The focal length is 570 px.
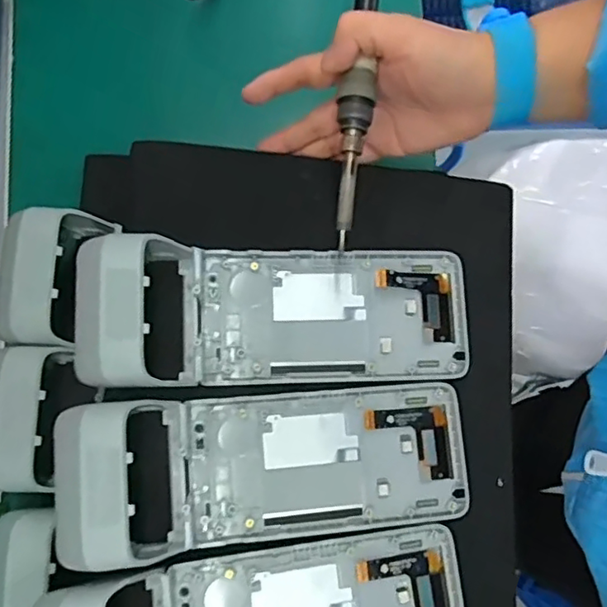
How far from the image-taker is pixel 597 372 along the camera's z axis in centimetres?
28.3

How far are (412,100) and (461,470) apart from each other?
0.703ft

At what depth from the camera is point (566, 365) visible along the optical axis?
2.178 ft

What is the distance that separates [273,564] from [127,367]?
0.440ft

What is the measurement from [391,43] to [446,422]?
8.32 inches

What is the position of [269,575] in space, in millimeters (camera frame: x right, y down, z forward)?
(-19, 150, 307)

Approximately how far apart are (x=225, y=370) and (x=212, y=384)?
0.011 meters

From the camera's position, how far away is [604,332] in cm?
66.9

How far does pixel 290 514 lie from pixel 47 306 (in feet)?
0.592

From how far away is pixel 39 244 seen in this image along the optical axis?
1.086 ft

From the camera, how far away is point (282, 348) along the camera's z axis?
1.115ft

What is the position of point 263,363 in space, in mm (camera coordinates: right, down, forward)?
(-24, 36, 335)

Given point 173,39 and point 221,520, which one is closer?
point 221,520

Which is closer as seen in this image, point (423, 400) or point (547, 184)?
point (423, 400)

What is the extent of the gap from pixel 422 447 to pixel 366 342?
0.071m

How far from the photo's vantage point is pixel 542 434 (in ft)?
2.694

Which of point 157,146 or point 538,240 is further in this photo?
point 538,240

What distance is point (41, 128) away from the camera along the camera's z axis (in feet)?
1.379

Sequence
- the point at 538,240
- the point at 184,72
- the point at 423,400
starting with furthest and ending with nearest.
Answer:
1. the point at 538,240
2. the point at 184,72
3. the point at 423,400

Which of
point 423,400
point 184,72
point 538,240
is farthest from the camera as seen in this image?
point 538,240

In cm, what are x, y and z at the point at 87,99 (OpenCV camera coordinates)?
(-16.1, -15.1, 44.1)

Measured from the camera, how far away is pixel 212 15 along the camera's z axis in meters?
0.471

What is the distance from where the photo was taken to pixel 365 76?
0.312 metres
